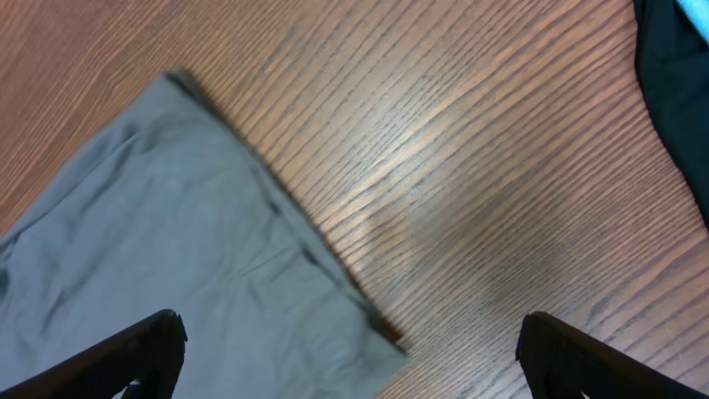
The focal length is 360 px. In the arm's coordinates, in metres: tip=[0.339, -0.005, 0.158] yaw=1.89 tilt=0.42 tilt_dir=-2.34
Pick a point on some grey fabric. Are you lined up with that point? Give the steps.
Grey fabric: pixel (163, 226)
Where the gripper would land: (400, 233)
Offset right in the picture ≈ -0.201 m
Offset up in the picture ≈ -0.002 m
Picture right, in the arm's axes = (cos(yaw), sin(yaw)) = (cos(1.89), sin(1.89)) = (-0.314, 0.949)
Picture up, in the arm's axes = (-sin(yaw), cos(yaw)) = (-0.949, -0.314)
Move = offset right * picture right + offset up * picture up = -0.201 * (-0.314, 0.949) + (-0.002) * (-0.949, -0.314) = (0.065, -0.190) m
Target = tip + move = (0.339, -0.005) + (0.065, -0.190) = (0.404, -0.195) m
Length of the move = sqrt(0.065^2 + (-0.190)^2) = 0.201 m
Lined up (within 0.02 m)? 0.201 >= 0.02, so no
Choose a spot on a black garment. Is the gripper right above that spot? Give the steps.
Black garment: pixel (672, 49)
Where the gripper would land: (400, 233)
Offset right in the picture ≈ 0.158 m
Offset up in the picture ≈ 0.116 m
Picture right, in the arm's axes = (cos(yaw), sin(yaw)) = (cos(1.89), sin(1.89)) = (-0.314, 0.949)
Picture up, in the arm's axes = (-sin(yaw), cos(yaw)) = (-0.949, -0.314)
Move = offset right * picture right + offset up * picture up = 0.158 * (-0.314, 0.949) + 0.116 * (-0.949, -0.314) = (-0.160, 0.114) m
Target = tip + move = (0.339, -0.005) + (-0.160, 0.114) = (0.179, 0.109) m
Length of the move = sqrt((-0.160)^2 + 0.114^2) = 0.196 m
Lined up (within 0.02 m)? 0.196 >= 0.02, so no
